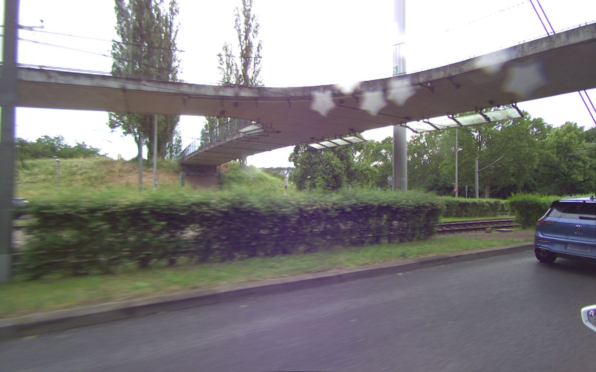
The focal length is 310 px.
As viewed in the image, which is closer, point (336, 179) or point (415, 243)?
point (415, 243)

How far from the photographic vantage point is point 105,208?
517 cm

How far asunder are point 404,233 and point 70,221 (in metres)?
8.15

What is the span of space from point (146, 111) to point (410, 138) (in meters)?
65.1

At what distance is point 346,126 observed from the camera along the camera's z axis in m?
18.0

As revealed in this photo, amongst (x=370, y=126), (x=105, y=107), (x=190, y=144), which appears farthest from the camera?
(x=190, y=144)

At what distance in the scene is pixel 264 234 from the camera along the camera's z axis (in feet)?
23.0

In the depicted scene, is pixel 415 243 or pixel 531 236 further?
pixel 415 243

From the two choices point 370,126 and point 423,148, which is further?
point 423,148

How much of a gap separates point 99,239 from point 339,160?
4023cm

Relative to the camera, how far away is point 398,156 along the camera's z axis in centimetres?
1793

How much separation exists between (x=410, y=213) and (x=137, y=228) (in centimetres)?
700

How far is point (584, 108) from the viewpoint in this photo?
26.5 m

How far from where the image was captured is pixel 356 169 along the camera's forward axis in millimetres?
45641

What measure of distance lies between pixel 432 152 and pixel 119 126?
190ft

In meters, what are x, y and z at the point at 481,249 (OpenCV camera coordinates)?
(4.35, 1.40, 7.33)

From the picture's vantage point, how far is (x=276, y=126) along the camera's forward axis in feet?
60.3

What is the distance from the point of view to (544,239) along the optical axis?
5666mm

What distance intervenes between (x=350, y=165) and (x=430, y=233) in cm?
3521

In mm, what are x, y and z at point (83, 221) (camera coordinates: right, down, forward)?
(-3734, 549, 5272)

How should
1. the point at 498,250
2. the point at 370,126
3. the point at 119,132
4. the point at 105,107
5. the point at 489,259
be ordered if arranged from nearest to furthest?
the point at 489,259 < the point at 498,250 < the point at 105,107 < the point at 370,126 < the point at 119,132

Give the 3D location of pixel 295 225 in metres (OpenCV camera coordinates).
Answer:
(-0.10, 0.87, 7.30)

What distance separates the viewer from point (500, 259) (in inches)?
268
